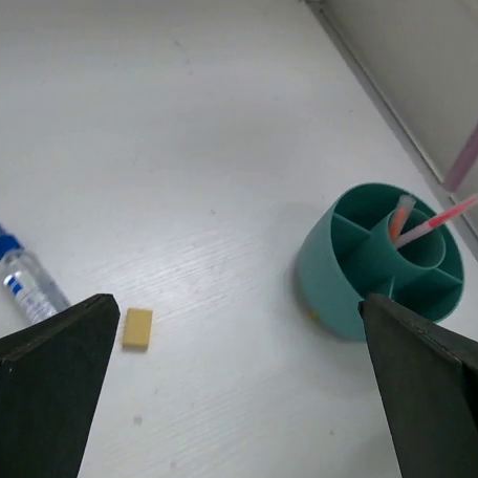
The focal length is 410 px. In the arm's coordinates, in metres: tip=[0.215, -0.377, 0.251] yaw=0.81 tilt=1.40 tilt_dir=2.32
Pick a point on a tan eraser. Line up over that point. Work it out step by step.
Tan eraser: pixel (136, 328)
Going straight down, the gripper lands at: (158, 404)
Offset right in the picture ≈ -0.027 m
Offset up in the picture ≈ 0.060 m
Picture right, in the arm's axes = (cos(yaw), sin(yaw)) = (cos(0.81), sin(0.81)) = (0.689, 0.724)
Picture up, in the arm's axes = (-sin(yaw), cos(yaw)) = (-0.724, 0.689)
Move = offset right × picture right + offset up × picture up = -0.027 × (0.689, 0.724) + 0.060 × (-0.724, 0.689) = (-0.062, 0.022) m
Goal = tip + move = (0.215, -0.377) + (-0.062, 0.022) = (0.153, -0.355) m
Length of the move = √((-0.062)² + 0.022²) = 0.066 m
Lined up already (within 0.02 m)? 0.066 ≥ 0.02, so no
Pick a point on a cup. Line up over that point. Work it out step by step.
Cup: pixel (337, 282)
Going straight down, the gripper lands at: (158, 404)
Offset right in the picture ≈ 0.133 m
Offset up in the picture ≈ 0.095 m
Picture right, in the arm's axes = (cos(yaw), sin(yaw)) = (cos(0.81), sin(0.81)) = (0.689, 0.724)
Picture up, in the arm's axes = (-sin(yaw), cos(yaw)) = (-0.724, 0.689)
Move = offset right × picture right + offset up × picture up = 0.133 × (0.689, 0.724) + 0.095 × (-0.724, 0.689) = (0.023, 0.162) m
Goal = tip + move = (0.215, -0.377) + (0.023, 0.162) = (0.238, -0.215) m
Length of the move = √(0.023² + 0.162²) = 0.164 m
Lined up already (within 0.02 m)? 0.164 ≥ 0.02, so no
